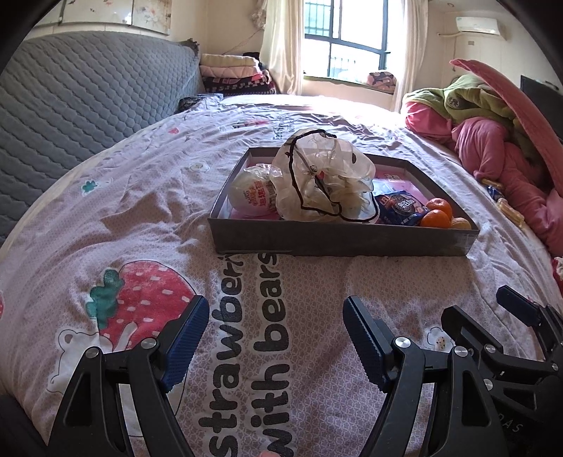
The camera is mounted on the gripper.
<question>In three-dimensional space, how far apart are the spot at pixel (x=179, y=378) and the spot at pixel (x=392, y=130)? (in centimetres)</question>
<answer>I'd say 86.5 cm.</answer>
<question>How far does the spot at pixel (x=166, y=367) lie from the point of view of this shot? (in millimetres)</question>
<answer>Close to 61 mm.</answer>
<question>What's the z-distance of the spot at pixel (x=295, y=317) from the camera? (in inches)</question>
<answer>5.8 in from the camera.</answer>
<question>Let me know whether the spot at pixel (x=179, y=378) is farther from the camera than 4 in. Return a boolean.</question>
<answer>False</answer>
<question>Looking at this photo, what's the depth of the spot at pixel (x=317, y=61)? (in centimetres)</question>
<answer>It's about 245.2 cm away.</answer>
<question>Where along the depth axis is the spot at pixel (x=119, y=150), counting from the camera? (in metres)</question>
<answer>0.439 m.</answer>
